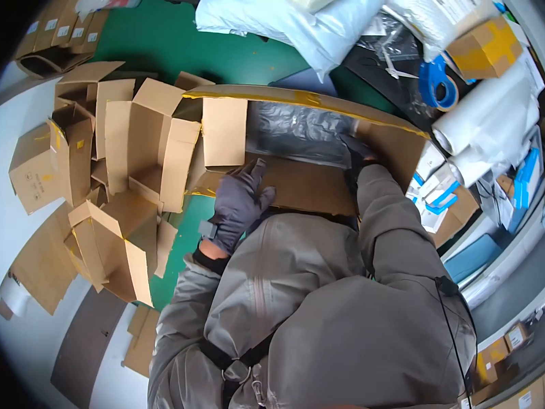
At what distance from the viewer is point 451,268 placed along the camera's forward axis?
1030 millimetres

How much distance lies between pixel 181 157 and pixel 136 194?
387 mm

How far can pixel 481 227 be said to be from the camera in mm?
896

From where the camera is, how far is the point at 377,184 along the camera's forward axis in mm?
380

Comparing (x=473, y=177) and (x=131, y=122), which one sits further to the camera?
(x=131, y=122)

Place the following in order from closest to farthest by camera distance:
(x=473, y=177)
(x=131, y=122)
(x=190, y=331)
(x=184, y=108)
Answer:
(x=190, y=331), (x=473, y=177), (x=184, y=108), (x=131, y=122)

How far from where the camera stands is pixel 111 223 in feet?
2.008

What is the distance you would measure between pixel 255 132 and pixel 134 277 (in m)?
0.880

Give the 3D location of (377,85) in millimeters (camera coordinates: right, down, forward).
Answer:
(251, -299, 411)

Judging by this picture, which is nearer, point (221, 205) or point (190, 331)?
point (190, 331)

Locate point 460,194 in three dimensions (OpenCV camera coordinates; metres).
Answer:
(1.052, -0.063, 0.826)

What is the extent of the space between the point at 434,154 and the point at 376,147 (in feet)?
1.803

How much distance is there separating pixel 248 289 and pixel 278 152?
539 mm

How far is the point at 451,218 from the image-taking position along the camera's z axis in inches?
37.43

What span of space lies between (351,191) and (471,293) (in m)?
1.287

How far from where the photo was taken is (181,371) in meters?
0.170

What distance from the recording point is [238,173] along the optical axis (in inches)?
18.11

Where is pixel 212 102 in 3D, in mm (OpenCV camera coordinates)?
(-160, -263, 481)

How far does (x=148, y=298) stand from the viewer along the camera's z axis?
0.852 metres

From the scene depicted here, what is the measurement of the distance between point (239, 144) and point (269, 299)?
42.5 centimetres

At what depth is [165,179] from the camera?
0.845 m

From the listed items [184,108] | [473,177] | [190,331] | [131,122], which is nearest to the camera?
[190,331]
